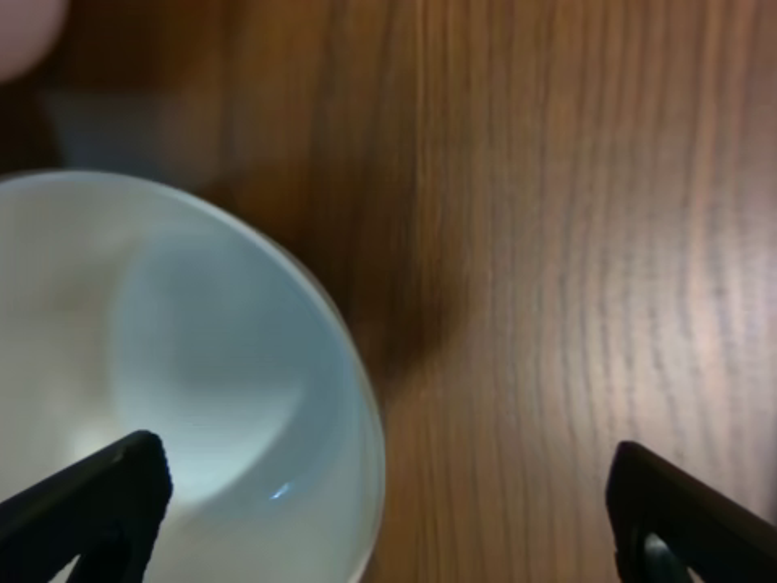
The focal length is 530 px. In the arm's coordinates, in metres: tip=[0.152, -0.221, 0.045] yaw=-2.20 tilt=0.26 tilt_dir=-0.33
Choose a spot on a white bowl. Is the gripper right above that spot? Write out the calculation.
White bowl: at (91, 314)
Going straight down, the gripper lands at: (396, 378)
Gap right in the picture ≈ -0.086 m
Gap up in the picture ≈ 0.018 m
Picture right, in the arm's axes = (cos(yaw), sin(yaw)) = (cos(-2.20), sin(-2.20)) = (-0.589, -0.808)
Picture up, in the arm's axes = (-sin(yaw), cos(yaw)) = (0.808, -0.589)
Move = gap right · picture right + gap up · picture up = -0.086 · (-0.589, -0.808) + 0.018 · (0.808, -0.589) = (0.065, 0.059) m
Target = tip + move = (0.152, -0.221) + (0.065, 0.059) = (0.217, -0.162) m
Length of the move = √(0.065² + 0.059²) = 0.088 m
Lined up (within 0.02 m)? 0.088 ≥ 0.02, so no
